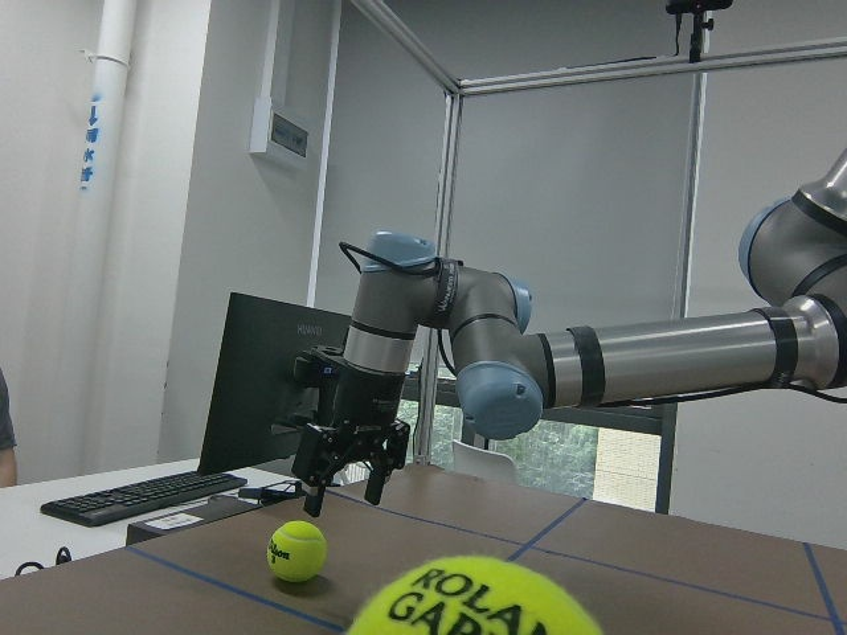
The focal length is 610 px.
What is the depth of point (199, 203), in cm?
243.5
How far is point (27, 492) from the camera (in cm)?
128.4
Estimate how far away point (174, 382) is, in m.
2.39
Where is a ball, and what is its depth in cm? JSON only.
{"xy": [298, 543], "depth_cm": 70.6}
